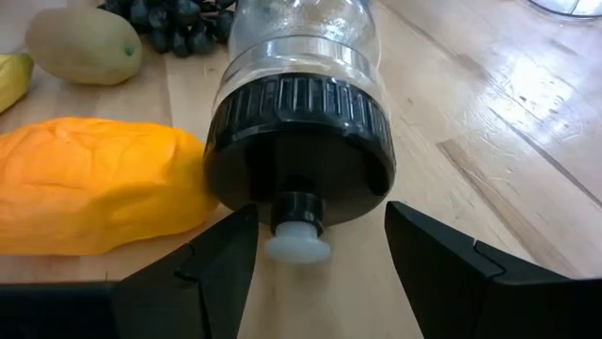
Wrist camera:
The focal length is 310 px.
How close are the fingertips to the banana, distance-wise?
Answer: My estimate: 23.2 centimeters.
